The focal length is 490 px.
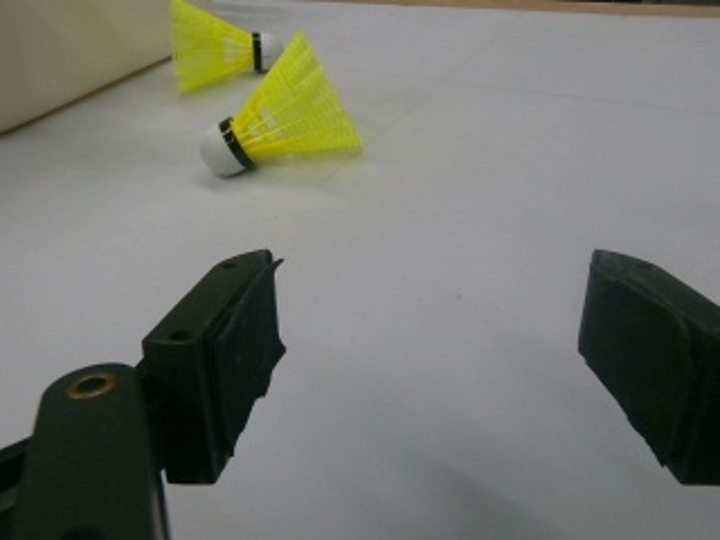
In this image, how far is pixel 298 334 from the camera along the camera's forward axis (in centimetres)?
17.7

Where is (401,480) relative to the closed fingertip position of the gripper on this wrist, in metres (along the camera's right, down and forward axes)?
(-0.005, 0.050, 0.020)

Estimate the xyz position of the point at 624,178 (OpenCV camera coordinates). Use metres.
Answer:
(0.120, -0.041, 0.214)

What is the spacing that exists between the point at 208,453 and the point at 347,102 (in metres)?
0.281

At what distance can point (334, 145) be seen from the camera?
0.260 m

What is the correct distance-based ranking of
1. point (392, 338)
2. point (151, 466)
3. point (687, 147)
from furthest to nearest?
point (687, 147), point (392, 338), point (151, 466)

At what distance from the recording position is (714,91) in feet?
0.852

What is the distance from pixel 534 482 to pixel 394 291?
0.273 ft

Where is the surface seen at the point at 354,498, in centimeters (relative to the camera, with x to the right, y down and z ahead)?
(-0.1, 6.1, 13.0)

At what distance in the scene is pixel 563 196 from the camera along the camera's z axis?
210mm

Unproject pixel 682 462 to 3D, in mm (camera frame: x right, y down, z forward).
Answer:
(50, 30, 72)

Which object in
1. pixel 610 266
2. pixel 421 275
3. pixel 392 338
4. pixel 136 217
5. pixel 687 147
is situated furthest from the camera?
pixel 136 217

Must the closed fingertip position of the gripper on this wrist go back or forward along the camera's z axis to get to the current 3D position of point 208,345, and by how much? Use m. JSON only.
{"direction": "back", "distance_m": 0.039}

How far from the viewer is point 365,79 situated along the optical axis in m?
0.341

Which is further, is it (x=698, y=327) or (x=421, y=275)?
(x=421, y=275)

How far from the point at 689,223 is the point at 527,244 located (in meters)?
0.065

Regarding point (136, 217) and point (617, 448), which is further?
point (136, 217)

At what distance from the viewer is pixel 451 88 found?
1.017ft

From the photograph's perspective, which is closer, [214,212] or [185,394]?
[185,394]

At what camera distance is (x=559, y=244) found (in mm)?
189

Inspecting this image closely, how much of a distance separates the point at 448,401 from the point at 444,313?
3.6cm

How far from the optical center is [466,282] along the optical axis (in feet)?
0.597

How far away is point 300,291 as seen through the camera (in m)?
0.194

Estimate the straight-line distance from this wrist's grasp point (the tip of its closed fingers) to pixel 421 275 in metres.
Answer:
0.078

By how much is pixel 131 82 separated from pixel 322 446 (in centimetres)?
38.2

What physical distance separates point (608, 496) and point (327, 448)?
76mm

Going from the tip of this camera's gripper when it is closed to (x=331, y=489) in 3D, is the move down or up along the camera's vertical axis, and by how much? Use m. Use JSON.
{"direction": "down", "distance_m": 0.053}
